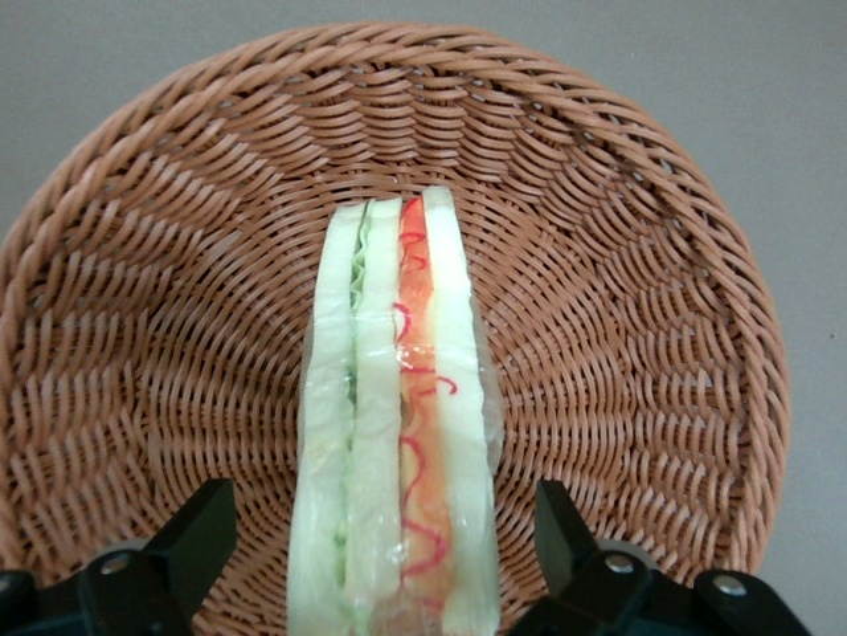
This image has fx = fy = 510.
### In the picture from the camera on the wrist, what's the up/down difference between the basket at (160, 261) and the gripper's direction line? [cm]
up: 7.0

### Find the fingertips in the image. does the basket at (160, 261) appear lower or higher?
higher

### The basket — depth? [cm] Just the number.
20.5

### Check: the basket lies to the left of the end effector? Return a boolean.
true

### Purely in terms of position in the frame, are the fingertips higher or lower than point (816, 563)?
higher

